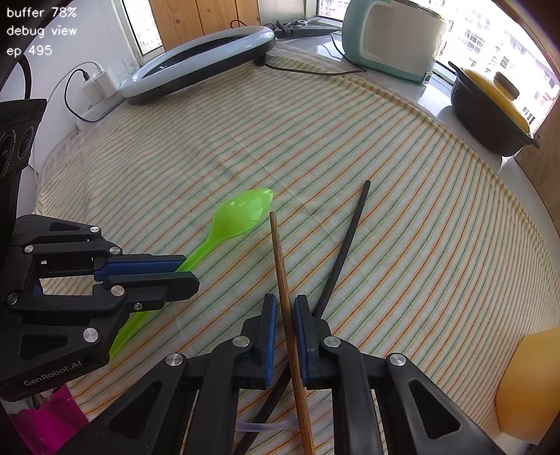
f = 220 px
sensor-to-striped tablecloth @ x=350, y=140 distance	170 mm
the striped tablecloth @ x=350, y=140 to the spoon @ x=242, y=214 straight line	127 mm
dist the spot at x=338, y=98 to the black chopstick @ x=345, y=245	173 mm
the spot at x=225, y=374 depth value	60 mm
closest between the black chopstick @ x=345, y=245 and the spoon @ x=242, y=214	the spoon
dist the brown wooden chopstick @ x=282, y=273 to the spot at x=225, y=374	73 mm
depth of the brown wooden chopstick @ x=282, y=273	125 mm
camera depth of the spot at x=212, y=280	132 mm
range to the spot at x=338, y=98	193 mm
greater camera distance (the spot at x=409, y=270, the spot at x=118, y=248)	the spot at x=409, y=270
